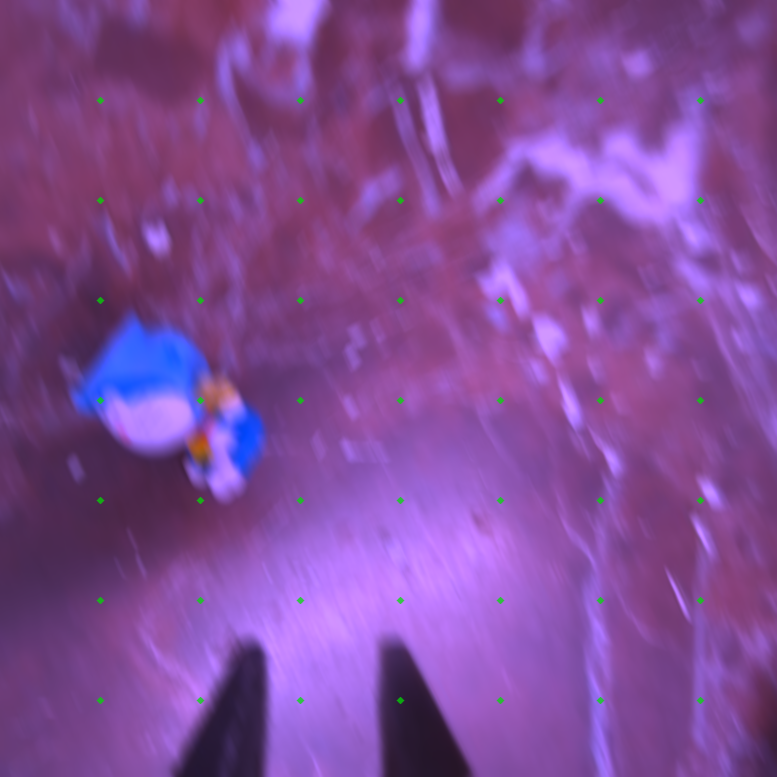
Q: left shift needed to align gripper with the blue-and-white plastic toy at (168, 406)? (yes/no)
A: Yes
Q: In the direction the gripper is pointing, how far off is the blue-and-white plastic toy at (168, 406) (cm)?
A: 5.0 centimeters
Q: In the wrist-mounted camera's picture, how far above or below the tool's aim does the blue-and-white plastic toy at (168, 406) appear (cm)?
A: Up by 2.2 centimeters
